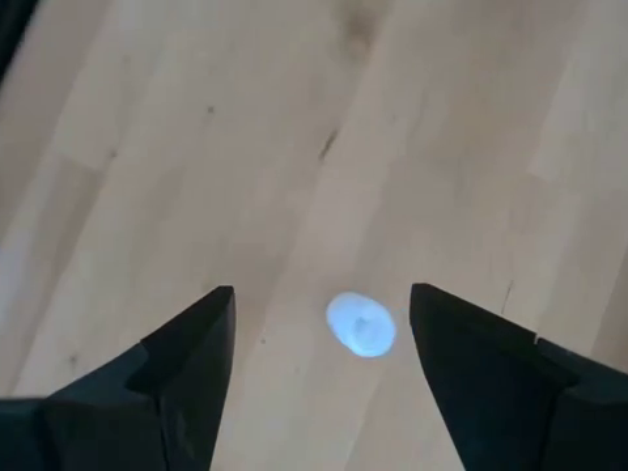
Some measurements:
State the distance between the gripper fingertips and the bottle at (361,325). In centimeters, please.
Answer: It's 14.0 cm.
